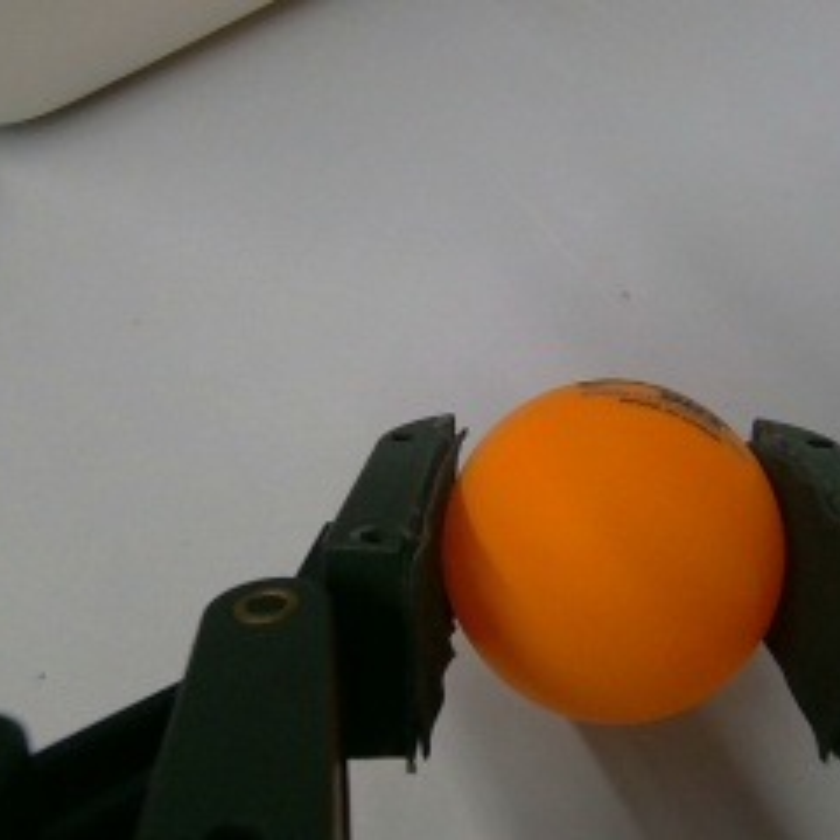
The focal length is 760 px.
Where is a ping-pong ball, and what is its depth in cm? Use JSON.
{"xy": [614, 551], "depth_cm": 6.4}
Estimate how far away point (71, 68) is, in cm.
18.4
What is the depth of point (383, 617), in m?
0.07
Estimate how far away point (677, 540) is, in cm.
6.5
